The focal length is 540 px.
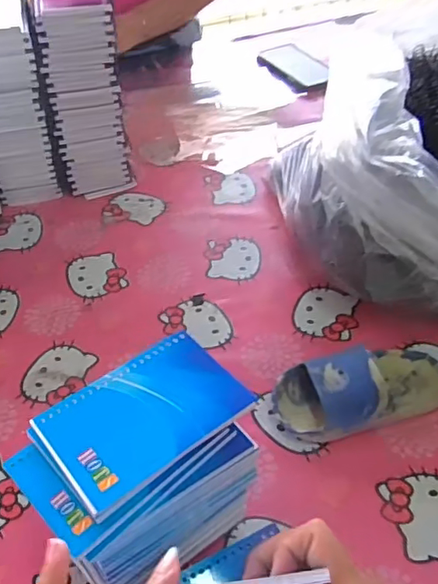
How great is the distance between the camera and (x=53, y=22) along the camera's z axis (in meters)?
0.651

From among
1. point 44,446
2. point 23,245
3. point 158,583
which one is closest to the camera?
point 158,583

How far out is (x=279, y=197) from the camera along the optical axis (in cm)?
78.8

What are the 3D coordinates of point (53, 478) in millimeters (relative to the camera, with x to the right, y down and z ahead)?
(-106, 121, 322)

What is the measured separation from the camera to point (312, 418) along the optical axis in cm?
54.2

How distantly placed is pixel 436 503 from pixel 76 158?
606 millimetres

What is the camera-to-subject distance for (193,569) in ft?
1.124

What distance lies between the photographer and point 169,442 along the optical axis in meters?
0.340

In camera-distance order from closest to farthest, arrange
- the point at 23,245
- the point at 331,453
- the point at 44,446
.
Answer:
the point at 44,446, the point at 331,453, the point at 23,245

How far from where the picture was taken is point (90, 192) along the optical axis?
798mm

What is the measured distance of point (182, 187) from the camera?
0.826m

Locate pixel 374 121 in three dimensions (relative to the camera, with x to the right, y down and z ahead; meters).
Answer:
(0.149, -0.165, 0.590)

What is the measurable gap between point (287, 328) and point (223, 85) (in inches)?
24.94

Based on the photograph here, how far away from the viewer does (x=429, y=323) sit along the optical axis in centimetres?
64.1

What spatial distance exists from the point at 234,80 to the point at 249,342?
2.173 feet

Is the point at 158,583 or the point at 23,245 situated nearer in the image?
the point at 158,583

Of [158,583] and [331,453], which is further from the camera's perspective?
[331,453]

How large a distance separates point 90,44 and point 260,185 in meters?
0.304

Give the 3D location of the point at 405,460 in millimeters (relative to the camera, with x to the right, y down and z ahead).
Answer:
(174, 163, 530)

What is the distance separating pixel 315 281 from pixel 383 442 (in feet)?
0.727

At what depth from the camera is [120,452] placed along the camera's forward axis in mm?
330

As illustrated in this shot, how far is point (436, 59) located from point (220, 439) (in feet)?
1.706

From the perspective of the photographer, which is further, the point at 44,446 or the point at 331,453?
the point at 331,453
